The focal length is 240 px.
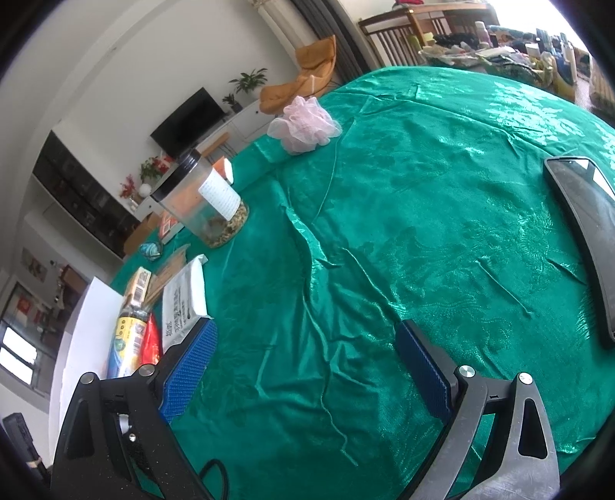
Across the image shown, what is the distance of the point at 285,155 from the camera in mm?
380

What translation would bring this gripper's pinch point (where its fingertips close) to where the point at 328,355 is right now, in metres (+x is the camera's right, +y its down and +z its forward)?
(0.014, 0.029, 0.015)

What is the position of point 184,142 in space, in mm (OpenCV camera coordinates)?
(-1461, -1357, 2392)

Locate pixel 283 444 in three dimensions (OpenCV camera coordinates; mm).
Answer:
(-14, 124, 118)

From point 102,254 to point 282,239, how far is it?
4.69 meters

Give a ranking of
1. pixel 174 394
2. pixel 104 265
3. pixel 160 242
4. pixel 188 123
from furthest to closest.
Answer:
1. pixel 104 265
2. pixel 188 123
3. pixel 160 242
4. pixel 174 394

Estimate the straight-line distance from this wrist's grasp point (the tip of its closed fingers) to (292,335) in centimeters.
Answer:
4.7

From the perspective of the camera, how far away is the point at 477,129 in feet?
0.61

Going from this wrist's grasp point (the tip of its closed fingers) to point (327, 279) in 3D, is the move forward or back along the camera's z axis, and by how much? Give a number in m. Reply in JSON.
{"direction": "forward", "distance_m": 0.053}

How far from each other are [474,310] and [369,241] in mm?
97

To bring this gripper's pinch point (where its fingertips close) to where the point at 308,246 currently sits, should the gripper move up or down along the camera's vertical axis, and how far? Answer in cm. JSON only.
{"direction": "up", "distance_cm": 4.3}

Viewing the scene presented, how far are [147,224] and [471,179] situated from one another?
3.08m

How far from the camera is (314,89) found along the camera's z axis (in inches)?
59.27

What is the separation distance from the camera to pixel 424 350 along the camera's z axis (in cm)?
8.0

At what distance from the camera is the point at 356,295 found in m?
0.16

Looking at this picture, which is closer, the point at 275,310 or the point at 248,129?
the point at 275,310

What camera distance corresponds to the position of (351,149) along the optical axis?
0.28 meters

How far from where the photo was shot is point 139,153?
2.27 meters

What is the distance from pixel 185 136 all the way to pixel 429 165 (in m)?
2.98

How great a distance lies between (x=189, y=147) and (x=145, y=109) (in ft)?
2.65

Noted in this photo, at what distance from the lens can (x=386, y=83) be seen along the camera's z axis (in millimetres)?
395

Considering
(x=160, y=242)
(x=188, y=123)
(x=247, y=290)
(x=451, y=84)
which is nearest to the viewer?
(x=247, y=290)

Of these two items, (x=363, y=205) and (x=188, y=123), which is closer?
(x=363, y=205)

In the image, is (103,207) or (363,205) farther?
(103,207)

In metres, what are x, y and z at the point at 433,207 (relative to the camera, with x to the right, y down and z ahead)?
(0.103, -0.037, 0.168)

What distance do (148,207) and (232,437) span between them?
10.671 feet

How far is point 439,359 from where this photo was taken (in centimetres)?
7.1
